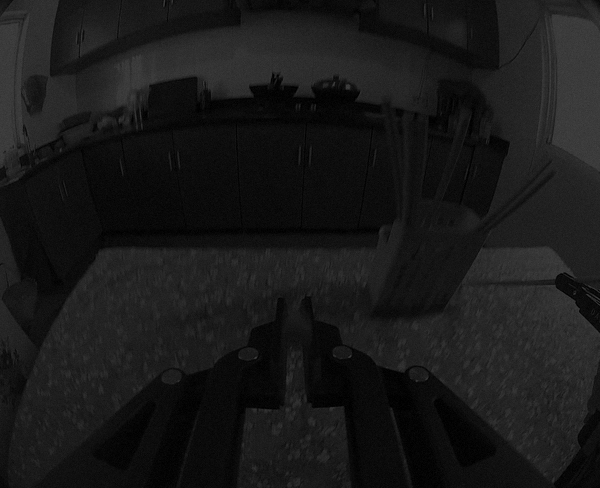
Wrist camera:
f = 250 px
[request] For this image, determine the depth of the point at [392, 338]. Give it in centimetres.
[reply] about 26.9 centimeters
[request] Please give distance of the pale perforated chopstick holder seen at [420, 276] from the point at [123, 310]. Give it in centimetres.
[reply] about 38.4 centimeters
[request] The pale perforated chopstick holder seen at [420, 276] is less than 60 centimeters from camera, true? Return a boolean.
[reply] true
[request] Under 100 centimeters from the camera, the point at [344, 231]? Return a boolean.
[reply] false
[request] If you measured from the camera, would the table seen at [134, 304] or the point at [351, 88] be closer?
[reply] the table seen at [134, 304]
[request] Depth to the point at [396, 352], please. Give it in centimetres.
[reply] about 25.1 centimeters
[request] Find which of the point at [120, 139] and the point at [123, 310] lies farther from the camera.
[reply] the point at [120, 139]
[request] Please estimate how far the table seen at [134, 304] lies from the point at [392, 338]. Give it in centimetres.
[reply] about 34.0 centimeters
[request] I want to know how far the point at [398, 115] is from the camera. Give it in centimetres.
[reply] about 163.5 centimeters
